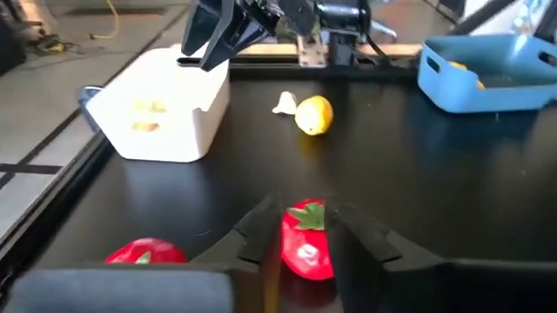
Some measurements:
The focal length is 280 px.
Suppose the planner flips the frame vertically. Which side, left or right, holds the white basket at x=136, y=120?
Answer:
Left
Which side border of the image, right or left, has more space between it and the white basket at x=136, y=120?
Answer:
Right
